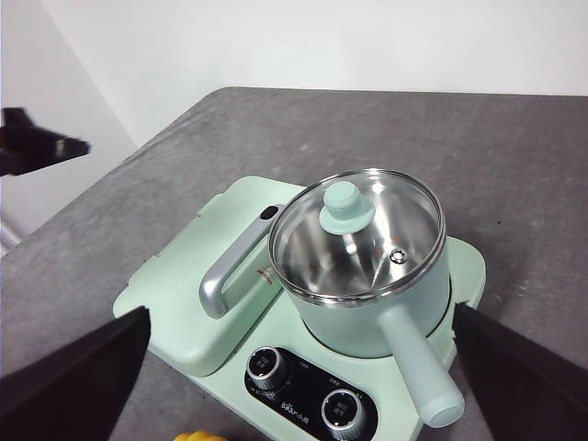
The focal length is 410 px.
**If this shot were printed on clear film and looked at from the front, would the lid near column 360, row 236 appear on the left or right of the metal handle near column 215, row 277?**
right

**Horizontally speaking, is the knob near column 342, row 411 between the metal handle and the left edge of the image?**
no

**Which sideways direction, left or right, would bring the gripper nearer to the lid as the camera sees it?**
right

